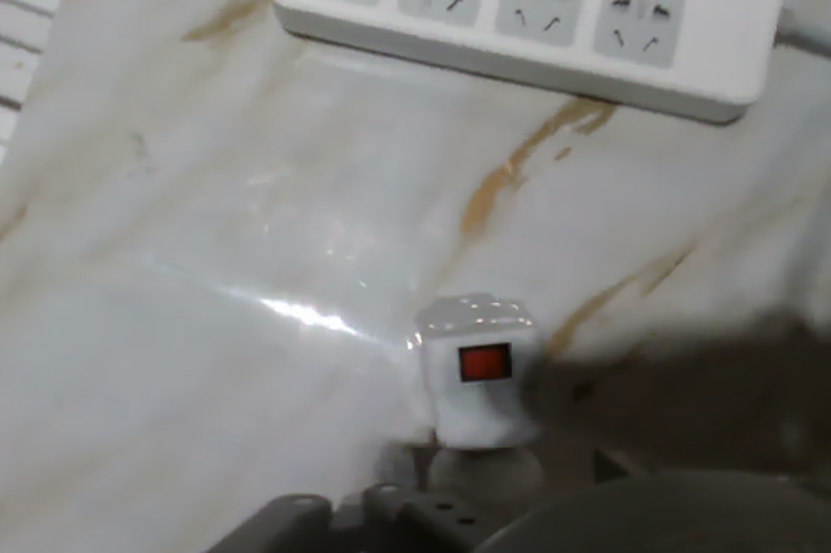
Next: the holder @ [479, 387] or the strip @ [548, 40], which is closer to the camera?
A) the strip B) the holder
B
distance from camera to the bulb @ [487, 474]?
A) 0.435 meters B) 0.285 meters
B
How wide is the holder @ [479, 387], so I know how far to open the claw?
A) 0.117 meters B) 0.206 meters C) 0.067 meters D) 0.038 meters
D
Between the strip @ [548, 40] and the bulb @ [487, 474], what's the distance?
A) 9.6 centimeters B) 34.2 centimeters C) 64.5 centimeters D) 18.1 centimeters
D
